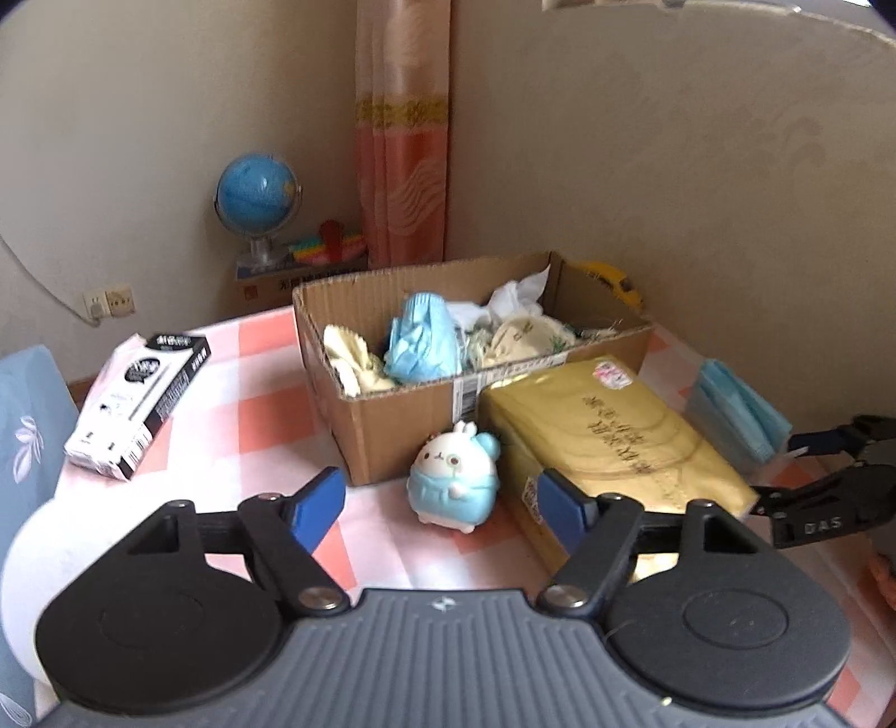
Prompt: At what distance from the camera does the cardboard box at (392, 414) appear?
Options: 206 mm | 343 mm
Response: 206 mm

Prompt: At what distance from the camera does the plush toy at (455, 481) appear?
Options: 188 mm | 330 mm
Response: 188 mm

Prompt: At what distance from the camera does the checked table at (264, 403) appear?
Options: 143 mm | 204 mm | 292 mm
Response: 292 mm

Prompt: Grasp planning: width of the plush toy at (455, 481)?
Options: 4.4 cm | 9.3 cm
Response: 4.4 cm

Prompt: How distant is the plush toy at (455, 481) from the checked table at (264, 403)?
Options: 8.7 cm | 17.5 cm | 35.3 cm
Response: 17.5 cm

